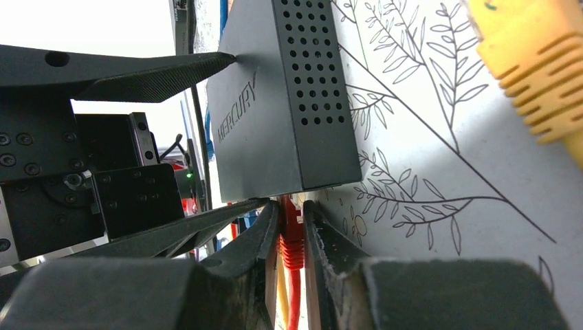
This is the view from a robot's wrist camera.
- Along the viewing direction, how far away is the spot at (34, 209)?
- 15.1 centimetres
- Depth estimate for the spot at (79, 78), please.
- 13.9 centimetres
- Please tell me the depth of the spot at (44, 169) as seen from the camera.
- 14.5 centimetres
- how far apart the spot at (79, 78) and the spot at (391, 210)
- 15.1 centimetres
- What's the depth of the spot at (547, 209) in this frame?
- 5.7 centimetres
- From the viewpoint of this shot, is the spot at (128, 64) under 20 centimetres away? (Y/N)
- Y
